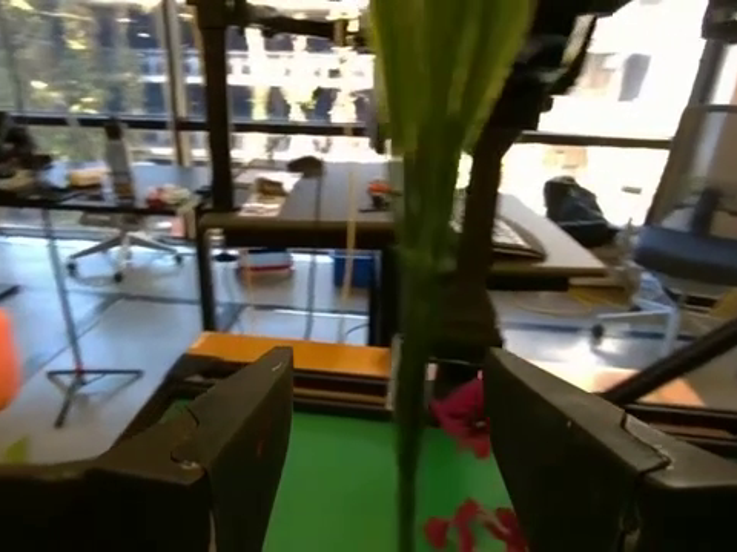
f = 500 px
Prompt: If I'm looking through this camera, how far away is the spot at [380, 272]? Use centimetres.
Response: About 100.1 cm

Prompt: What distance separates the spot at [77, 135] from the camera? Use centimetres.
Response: About 315.4 cm

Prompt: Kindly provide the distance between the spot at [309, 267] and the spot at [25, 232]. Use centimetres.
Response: About 208.6 cm

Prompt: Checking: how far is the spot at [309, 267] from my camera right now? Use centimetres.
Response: About 321.8 cm

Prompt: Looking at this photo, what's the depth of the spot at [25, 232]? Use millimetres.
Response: About 3413 mm

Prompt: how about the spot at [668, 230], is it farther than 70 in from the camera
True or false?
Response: True

